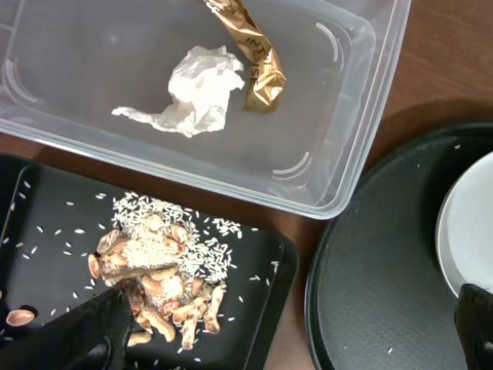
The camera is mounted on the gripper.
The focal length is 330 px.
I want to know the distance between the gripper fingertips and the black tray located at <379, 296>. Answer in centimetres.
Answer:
Approx. 28.3 cm.
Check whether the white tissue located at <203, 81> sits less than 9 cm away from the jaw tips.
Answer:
No.
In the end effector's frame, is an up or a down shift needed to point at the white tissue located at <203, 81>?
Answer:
Up.
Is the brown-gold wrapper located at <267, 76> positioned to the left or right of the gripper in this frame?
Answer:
Left.
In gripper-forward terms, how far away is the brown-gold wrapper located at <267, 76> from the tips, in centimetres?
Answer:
Approx. 22.7 cm.
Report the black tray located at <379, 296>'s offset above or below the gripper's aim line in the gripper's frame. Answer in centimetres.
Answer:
Down: 18.7 cm.
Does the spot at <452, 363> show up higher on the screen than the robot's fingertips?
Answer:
No.
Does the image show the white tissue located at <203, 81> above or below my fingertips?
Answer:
Above.
